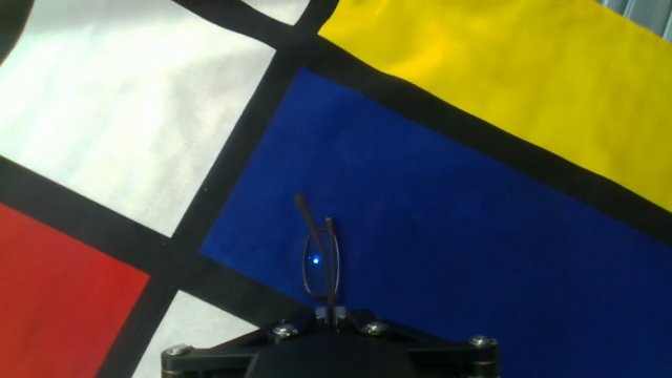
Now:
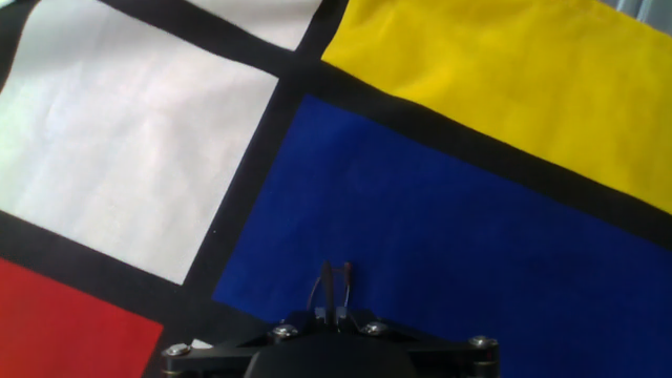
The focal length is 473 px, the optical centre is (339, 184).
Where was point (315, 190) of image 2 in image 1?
[305, 157]
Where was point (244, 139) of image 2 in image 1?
[239, 105]
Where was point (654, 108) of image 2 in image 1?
[635, 99]
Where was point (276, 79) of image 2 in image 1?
[274, 51]
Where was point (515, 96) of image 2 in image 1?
[501, 80]
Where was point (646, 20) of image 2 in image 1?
[630, 16]
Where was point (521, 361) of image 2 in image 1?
[496, 331]
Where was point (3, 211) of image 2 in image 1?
[5, 158]
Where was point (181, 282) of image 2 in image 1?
[170, 235]
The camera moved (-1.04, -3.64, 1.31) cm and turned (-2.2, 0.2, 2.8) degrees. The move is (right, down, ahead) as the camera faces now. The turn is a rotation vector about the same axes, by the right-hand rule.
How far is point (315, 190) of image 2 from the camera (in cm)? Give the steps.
Match in image 1: (305, 157)
Lens distortion: small
With the camera's turn undone = (305, 157) rotated by (2.2, -0.2, -2.8) degrees = (302, 140)
Parallax in y = 140 − 190 = -50 px
Pixels from centre = 140 − 184 = -44 px
Depth = (focal length × move down − pixels from centre × move ahead) / parallax = (473 × (-3.64) − (-44) × 1.31) / (-50) = (-1721.72 − (-57.64)) / (-50) = -1664.08 / (-50) = 33.3 cm
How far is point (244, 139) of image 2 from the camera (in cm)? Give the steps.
Match in image 1: (239, 105)
Lens distortion: small
With the camera's turn undone = (239, 105) rotated by (2.2, -0.2, -2.8) degrees = (232, 91)
Parallax in y = 91 − 139 = -48 px
Pixels from centre = 91 − 184 = -93 px
Depth = (focal length × move down − pixels from centre × move ahead) / parallax = (473 × (-3.64) − (-93) × 1.31) / (-48) = (-1721.72 − (-121.83)) / (-48) = -1599.89 / (-48) = 33.3 cm
